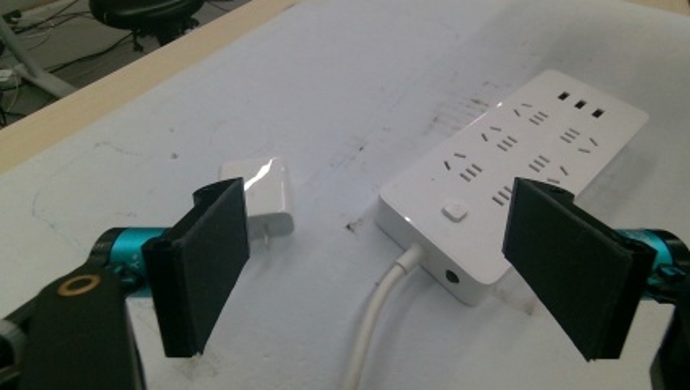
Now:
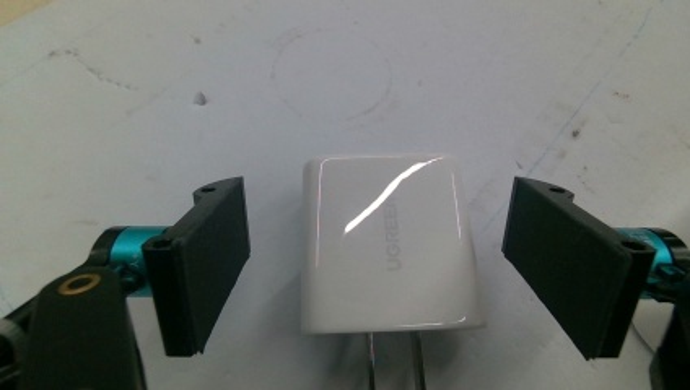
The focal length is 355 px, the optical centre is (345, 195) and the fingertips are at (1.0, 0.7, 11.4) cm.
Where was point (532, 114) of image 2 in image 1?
[340, 142]
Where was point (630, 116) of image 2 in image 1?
[390, 138]
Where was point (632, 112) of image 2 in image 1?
[391, 136]
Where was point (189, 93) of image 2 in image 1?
[168, 154]
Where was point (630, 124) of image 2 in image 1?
[389, 141]
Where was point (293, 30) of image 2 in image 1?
[221, 120]
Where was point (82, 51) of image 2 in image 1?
[112, 141]
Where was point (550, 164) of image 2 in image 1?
[347, 163]
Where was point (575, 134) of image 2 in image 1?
[361, 148]
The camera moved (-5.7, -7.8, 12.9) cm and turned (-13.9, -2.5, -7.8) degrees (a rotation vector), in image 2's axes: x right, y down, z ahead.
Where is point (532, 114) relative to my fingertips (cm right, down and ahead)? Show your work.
In image 1: (340, 142)
Lens distortion: small
Corrected for the turn = (340, 142) rotated by (13.9, 2.5, 7.8) degrees = (370, 50)
Disparity in x = 370 - 532 = -162 px
Pixels from centre = 370 - 345 = 25 px
Depth = (focal length · move right - pixels from centre · move ahead) / disparity = (355 · (-5.7) - 25 · 12.9) / (-162) = (-2023.5 - 322.5) / (-162) = -2346 / (-162) = 14.5 cm
Right of the camera = (x - centre x) · depth / focal length = (532 - 345) · 14.5 / 355 = 7.6 cm
Down from the camera = (y - centre y) · depth / focal length = (114 - 195) · 14.5 / 355 = -3.3 cm
Offset = (right, down, depth) - fingertips = (7.6, -3.3, 14.5) - (1.0, 0.7, 11.4) = (6.6, -4.0, 3.1) cm
Between the fingers? no
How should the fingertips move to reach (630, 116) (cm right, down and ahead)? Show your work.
In image 1: (390, 138)
Lens distortion: small
Corrected for the turn = (390, 138) rotated by (13.9, 2.5, 7.8) degrees = (424, 52)
Disparity in x = 424 - 630 = -206 px
Pixels from centre = 424 - 345 = 79 px
Depth = (focal length · move right - pixels from centre · move ahead) / disparity = (355 · (-5.7) - 79 · 12.9) / (-206) = (-2023.5 - 1019.1) / (-206) = -3042.6 / (-206) = 14.8 cm
Right of the camera ≈ 12.1 cm
Down from the camera ≈ -3.3 cm
Offset = (right, down, depth) - fingertips = (12.1, -3.3, 14.8) - (1.0, 0.7, 11.4) = (11.1, -4.0, 3.4) cm
Between the fingers? no
